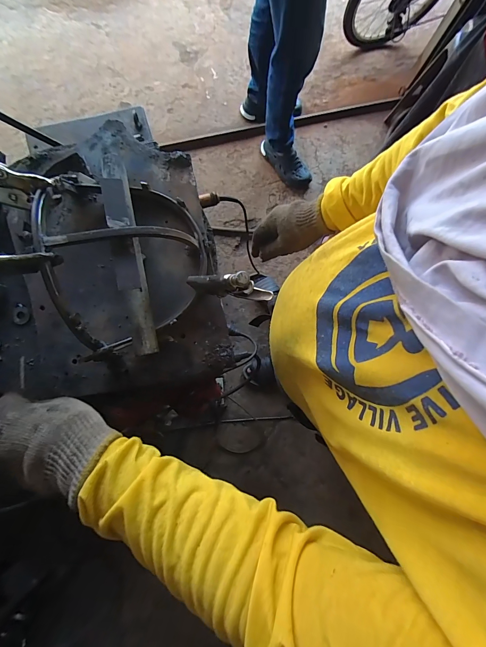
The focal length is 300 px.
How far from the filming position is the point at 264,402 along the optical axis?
126.6 centimetres

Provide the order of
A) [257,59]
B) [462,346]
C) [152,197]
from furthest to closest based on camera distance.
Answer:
1. [257,59]
2. [152,197]
3. [462,346]

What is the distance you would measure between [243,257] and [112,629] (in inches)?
63.54

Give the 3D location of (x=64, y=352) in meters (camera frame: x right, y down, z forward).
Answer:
(-0.264, 0.043, 0.446)

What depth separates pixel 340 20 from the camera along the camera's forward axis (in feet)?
5.238

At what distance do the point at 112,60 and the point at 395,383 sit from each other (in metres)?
2.019

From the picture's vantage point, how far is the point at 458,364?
5.44 inches

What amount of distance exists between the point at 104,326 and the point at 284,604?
0.385m

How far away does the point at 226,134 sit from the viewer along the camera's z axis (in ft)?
4.517

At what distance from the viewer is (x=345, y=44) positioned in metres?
1.509

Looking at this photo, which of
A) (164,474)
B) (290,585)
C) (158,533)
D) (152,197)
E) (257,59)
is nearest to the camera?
(290,585)

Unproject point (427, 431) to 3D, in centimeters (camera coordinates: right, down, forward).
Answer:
(10.3, 6.0, 16.9)

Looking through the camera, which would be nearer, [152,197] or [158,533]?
[158,533]

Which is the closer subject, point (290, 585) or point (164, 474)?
point (290, 585)

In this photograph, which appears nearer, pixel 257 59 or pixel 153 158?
pixel 153 158

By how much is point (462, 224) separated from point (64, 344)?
484 mm

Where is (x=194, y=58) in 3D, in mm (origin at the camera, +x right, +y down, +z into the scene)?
(-244, -1347, 1532)

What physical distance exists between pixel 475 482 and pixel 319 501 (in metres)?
1.220

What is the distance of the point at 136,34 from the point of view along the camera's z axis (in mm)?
1579

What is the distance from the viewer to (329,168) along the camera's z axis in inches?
54.85

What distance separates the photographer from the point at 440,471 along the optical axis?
157mm

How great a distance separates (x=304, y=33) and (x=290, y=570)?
1223 mm

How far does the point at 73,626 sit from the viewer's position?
1.092 meters
